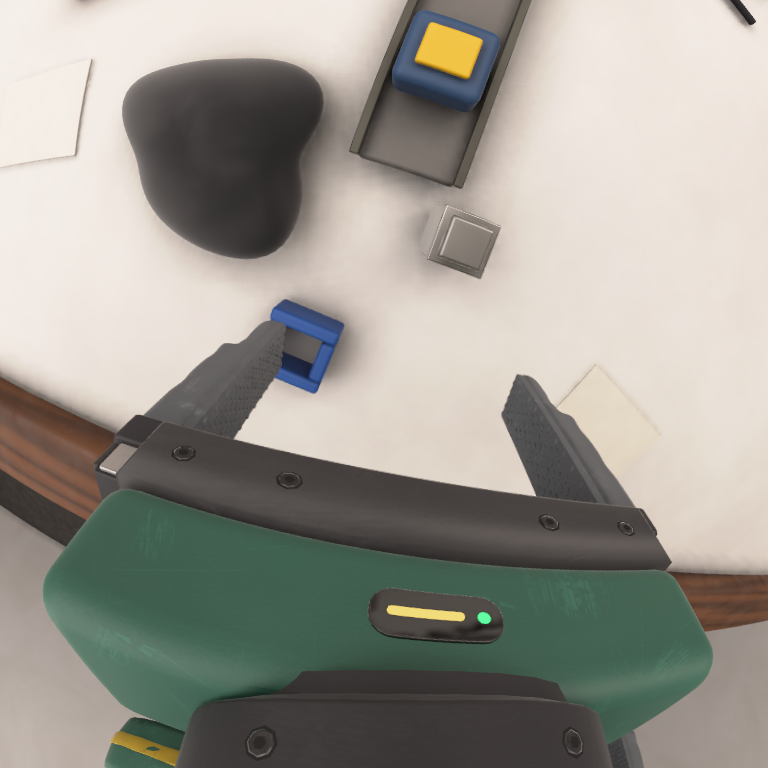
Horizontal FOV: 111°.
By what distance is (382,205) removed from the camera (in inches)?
9.93

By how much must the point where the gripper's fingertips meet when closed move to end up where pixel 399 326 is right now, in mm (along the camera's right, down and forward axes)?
(4, -36, 103)

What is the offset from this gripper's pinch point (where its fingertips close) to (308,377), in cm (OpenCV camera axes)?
(-6.0, 0.1, 9.4)

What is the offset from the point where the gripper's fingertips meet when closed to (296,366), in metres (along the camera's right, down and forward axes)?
(-0.071, -0.007, 0.100)

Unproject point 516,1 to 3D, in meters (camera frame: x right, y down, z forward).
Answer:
(0.086, -0.249, 0.163)

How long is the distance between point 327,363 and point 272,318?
49 millimetres

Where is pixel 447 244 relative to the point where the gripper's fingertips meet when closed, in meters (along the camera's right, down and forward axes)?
(0.023, -0.060, -0.006)

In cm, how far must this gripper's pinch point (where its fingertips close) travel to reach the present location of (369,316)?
11.1

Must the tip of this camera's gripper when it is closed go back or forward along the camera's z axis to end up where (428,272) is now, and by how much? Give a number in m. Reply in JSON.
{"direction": "forward", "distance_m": 0.086}

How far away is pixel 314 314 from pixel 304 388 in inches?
2.08

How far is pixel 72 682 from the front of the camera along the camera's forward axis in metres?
1.034

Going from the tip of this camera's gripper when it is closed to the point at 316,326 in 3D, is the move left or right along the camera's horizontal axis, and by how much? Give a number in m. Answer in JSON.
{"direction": "left", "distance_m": 0.052}

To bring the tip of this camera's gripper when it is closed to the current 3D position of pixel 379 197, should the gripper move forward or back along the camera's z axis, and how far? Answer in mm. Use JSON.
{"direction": "forward", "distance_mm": 65}

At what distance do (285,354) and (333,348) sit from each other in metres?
0.049

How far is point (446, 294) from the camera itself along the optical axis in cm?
27.7

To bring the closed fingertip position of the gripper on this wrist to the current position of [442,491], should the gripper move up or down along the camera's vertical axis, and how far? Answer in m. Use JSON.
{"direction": "down", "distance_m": 0.027}

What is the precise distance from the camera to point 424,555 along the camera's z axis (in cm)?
6.0

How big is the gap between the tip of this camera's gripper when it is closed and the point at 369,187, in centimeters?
14.2

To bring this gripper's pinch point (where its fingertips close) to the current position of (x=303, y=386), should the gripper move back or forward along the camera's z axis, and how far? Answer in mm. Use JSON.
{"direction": "forward", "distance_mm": 93}

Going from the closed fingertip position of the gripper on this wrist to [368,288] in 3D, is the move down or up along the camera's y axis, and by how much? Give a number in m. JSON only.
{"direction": "up", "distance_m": 0.062}
